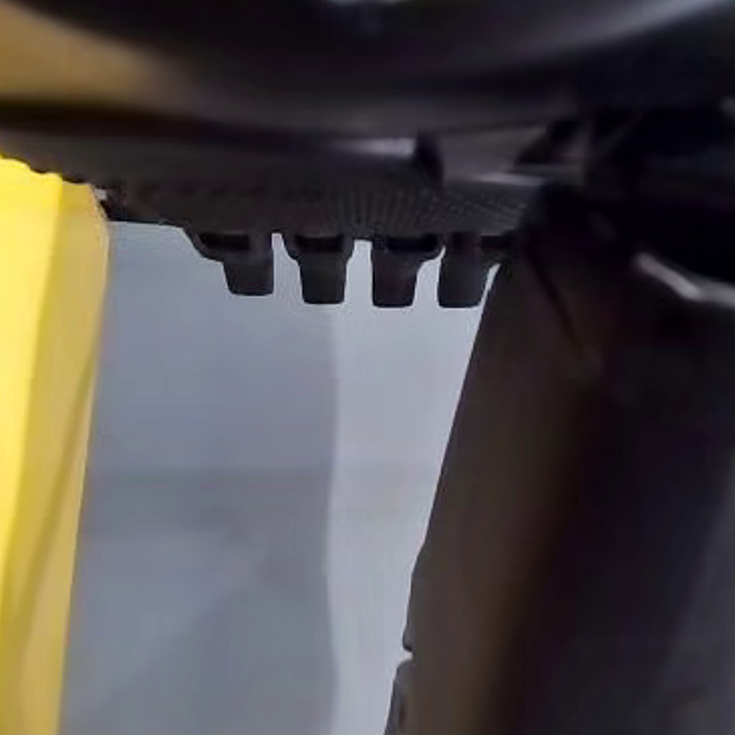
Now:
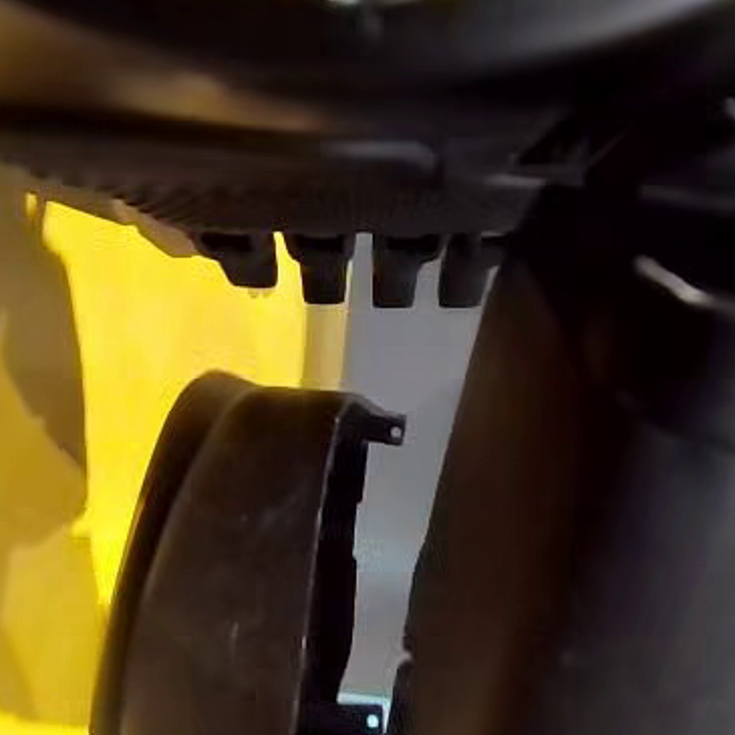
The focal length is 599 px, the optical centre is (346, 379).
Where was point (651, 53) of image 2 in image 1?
on the gripper
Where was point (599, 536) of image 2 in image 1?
on the gripper
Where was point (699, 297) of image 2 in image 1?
on the gripper
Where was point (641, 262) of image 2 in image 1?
on the gripper
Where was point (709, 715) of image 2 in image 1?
on the gripper
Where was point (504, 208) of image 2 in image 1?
on the gripper
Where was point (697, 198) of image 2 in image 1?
on the gripper
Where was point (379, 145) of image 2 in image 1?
on the gripper
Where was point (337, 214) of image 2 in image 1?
on the gripper
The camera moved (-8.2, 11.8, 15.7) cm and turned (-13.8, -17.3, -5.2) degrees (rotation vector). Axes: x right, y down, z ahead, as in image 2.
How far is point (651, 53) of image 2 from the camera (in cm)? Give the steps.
Match in image 1: it moves with the camera, so can't triangulate
Estimated depth: about 4.3 cm
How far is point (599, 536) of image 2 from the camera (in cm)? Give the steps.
Match in image 1: it moves with the camera, so can't triangulate
Estimated depth: about 4.9 cm
